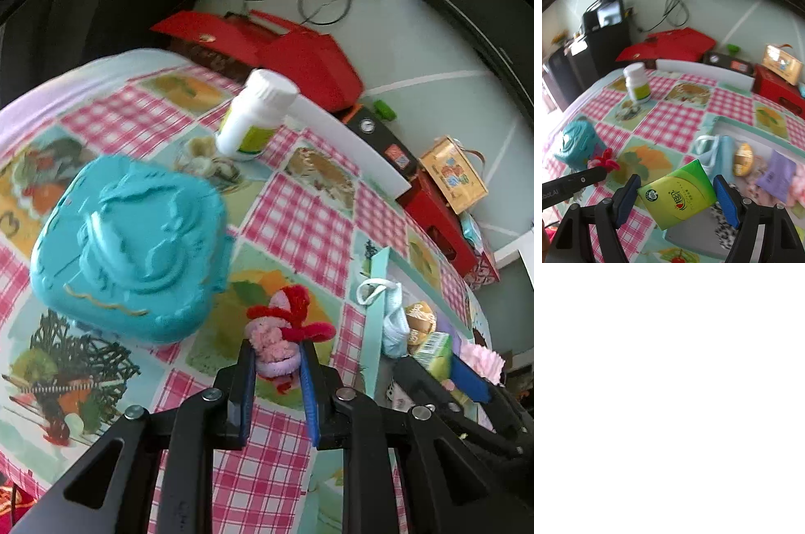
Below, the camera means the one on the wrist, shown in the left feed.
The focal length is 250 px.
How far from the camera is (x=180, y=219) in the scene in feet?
0.316

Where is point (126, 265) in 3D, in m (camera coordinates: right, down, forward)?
(-0.049, -0.001, 0.078)

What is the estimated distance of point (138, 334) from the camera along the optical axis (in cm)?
7.9

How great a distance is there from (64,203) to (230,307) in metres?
0.136

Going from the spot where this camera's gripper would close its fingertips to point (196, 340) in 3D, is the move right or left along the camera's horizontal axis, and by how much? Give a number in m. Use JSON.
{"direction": "left", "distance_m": 0.053}

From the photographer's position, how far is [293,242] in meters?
0.249

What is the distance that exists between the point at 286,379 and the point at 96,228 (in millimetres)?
106

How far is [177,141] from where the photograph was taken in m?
0.238

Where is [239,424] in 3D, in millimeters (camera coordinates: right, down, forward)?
(-9, 47, 65)

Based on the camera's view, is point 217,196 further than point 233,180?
No

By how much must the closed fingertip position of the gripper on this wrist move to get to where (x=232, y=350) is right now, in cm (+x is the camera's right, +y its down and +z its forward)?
(-2.9, 1.6, 4.4)

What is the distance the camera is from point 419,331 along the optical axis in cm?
23.5

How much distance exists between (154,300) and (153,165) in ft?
0.216

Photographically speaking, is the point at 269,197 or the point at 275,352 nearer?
the point at 275,352

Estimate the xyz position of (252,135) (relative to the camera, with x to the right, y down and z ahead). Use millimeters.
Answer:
(-15, -138, 238)

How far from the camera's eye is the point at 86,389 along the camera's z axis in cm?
11.1

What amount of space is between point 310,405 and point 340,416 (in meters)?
0.011

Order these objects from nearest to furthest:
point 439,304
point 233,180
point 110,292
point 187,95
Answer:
point 110,292, point 233,180, point 187,95, point 439,304

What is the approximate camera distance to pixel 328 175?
1.145 feet

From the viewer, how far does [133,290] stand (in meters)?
0.078

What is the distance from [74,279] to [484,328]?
0.752m

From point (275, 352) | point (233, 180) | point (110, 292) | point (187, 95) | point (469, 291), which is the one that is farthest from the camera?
point (469, 291)

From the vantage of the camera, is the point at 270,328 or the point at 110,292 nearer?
the point at 110,292

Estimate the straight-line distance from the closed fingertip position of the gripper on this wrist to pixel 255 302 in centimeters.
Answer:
7.3

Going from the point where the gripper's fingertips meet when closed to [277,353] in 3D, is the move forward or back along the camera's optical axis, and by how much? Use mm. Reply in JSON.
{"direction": "back", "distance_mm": 23}

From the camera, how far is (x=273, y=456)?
14.4 cm

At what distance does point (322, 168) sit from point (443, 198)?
0.512 metres
